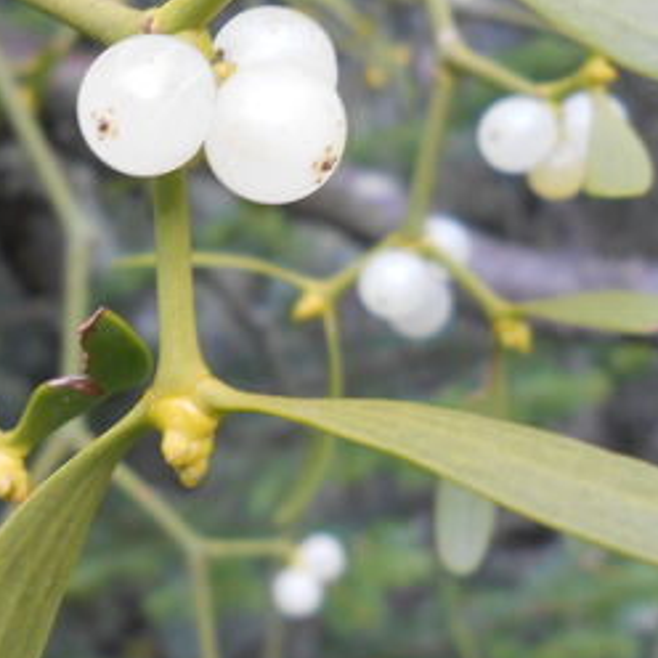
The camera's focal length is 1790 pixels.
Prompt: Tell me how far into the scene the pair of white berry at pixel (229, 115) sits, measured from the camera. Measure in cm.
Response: 12 centimetres

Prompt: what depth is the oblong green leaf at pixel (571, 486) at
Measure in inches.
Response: 4 inches

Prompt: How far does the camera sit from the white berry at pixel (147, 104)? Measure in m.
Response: 0.11 metres

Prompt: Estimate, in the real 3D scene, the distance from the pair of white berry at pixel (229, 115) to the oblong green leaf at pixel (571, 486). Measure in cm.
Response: 4 centimetres

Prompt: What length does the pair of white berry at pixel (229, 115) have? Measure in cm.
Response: 2 centimetres

